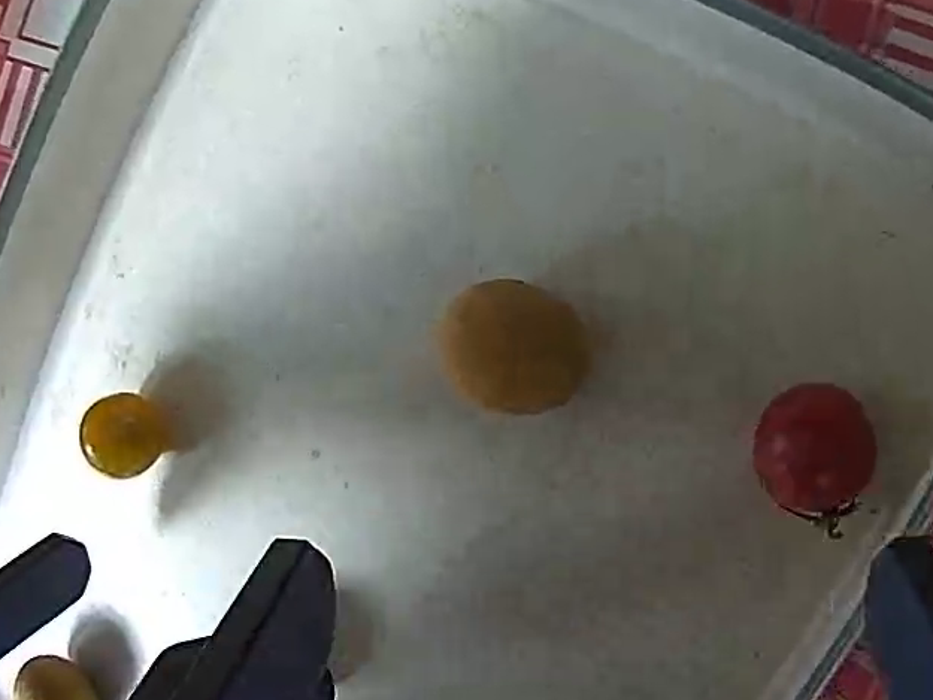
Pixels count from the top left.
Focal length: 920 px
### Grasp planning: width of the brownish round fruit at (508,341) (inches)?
My estimate is 1.1 inches.

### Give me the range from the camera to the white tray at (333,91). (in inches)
Around 7.9 inches.

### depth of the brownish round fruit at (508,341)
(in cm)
Approximately 16.2 centimetres.

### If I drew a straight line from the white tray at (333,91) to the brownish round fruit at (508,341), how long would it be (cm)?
I'd say 8.1 centimetres.

